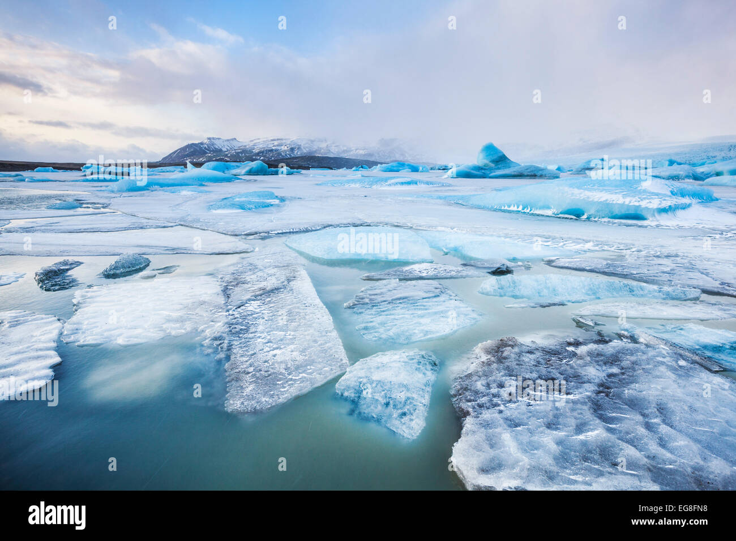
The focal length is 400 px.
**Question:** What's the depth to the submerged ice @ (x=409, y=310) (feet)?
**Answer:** 16.2 feet

